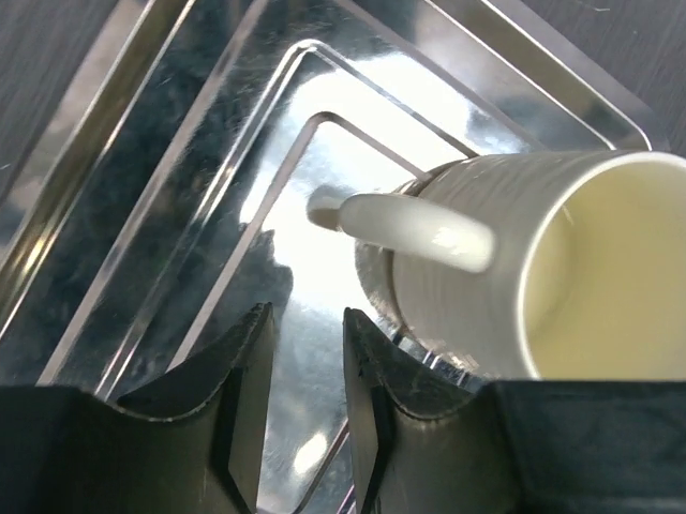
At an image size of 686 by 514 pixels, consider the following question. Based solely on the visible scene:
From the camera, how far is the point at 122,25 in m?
0.176

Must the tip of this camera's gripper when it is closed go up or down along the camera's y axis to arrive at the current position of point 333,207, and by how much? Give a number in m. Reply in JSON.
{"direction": "up", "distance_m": 0.041}

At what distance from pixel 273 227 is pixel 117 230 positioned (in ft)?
0.211

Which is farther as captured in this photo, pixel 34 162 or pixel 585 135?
pixel 585 135

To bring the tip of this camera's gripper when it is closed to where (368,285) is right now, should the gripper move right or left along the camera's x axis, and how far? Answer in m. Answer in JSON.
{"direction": "right", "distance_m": 0.023}

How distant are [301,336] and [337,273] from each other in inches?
1.30

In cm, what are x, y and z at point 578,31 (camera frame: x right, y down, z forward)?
(11.5, -11.0, 23.3)

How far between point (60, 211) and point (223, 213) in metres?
0.064

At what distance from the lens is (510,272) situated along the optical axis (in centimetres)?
13.5

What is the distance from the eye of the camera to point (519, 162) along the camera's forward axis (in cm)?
17.0

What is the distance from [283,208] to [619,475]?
0.589ft

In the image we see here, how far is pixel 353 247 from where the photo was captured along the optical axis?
21.1cm

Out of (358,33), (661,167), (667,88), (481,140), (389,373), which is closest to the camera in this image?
(389,373)

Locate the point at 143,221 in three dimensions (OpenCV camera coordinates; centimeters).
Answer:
(-8.3, -1.5, 18.6)

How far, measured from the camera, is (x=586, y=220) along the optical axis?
0.681 ft

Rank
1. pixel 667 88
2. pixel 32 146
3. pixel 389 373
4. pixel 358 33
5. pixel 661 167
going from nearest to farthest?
pixel 389 373
pixel 661 167
pixel 32 146
pixel 358 33
pixel 667 88

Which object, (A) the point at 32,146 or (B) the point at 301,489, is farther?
(B) the point at 301,489

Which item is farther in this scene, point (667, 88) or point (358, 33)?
point (667, 88)

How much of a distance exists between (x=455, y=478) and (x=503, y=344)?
0.106m

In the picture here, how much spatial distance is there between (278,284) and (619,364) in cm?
13.9

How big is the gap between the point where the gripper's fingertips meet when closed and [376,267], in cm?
6.5

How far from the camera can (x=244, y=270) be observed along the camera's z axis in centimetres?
20.0

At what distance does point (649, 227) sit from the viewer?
179 millimetres

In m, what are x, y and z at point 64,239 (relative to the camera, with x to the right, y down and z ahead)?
(-0.112, -0.007, 0.178)

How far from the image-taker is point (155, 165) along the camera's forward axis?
0.608ft

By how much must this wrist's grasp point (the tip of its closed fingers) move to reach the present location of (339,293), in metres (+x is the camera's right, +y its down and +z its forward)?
(0.010, -0.002, 0.064)

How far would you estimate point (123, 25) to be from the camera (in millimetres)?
176
